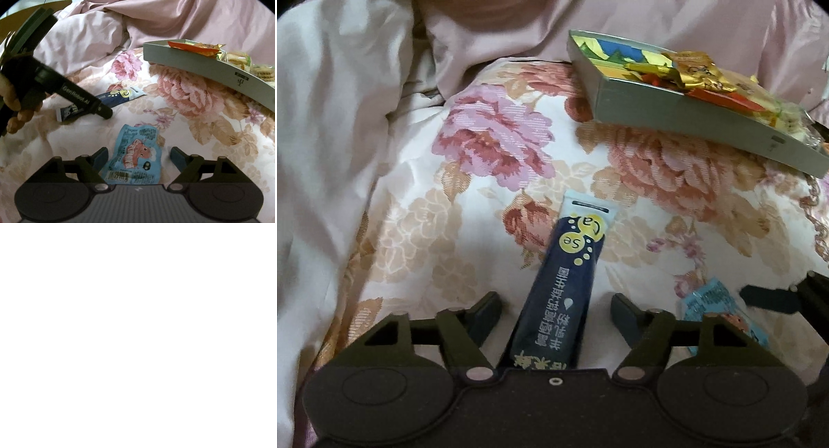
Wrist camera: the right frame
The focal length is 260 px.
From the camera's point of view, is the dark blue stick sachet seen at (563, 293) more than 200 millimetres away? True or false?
False.

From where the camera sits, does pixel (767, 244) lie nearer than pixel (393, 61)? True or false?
False.

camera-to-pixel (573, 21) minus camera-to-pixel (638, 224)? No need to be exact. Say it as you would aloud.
One hundred forty-two millimetres.

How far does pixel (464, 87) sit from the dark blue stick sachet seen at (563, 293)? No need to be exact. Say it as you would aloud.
Two hundred sixty-eight millimetres.

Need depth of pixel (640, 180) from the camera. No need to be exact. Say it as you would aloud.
Two hundred eighteen millimetres.

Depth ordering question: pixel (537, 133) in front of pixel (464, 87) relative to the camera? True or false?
True.

